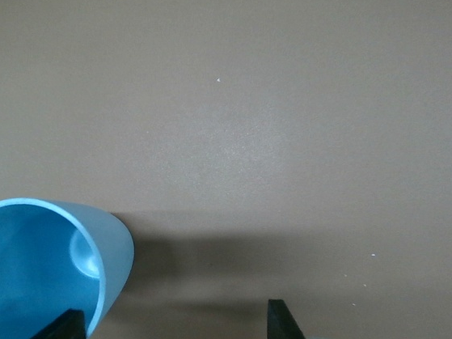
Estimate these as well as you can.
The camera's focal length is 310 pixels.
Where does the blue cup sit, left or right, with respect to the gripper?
Left.
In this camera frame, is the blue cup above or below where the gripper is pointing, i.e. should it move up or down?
Up.
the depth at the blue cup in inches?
7.8 inches.
